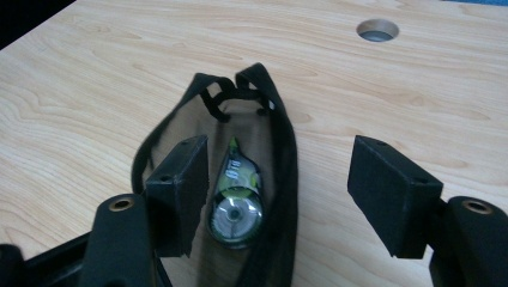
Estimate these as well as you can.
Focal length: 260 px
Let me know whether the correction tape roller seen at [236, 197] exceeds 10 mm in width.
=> Yes.
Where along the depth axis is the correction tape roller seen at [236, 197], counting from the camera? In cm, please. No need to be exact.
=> ~21 cm.
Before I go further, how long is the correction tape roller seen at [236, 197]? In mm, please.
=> ~75 mm.
